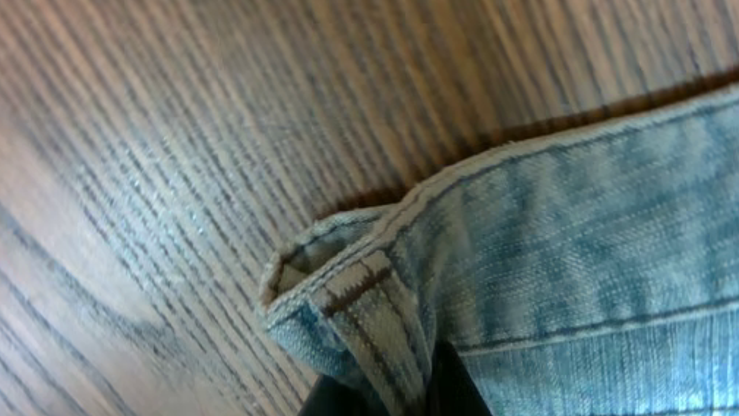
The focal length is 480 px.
**Roughly how far is point x=580, y=139 from point x=28, y=368 in the actual scene? Measure in meters.**
0.132

**How far from point x=502, y=346 is point x=608, y=246? Measure in meters.**
0.030

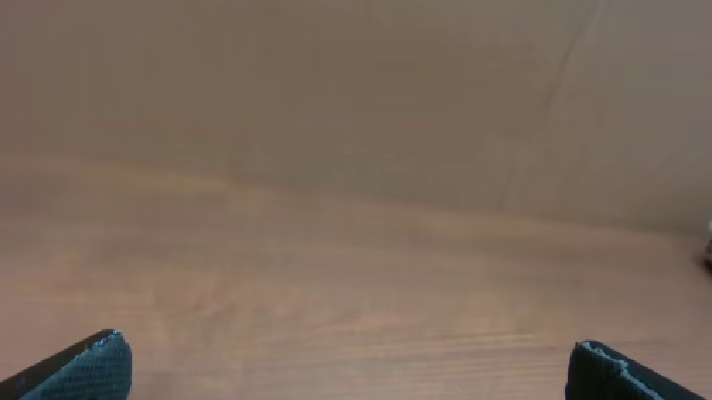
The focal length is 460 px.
**Roughly how far is point x=55, y=239 from point x=377, y=345 in the actual scene? Measure in meters.**
0.333

**How far from point x=409, y=342 is point x=224, y=222? Measure in meters.**
0.257

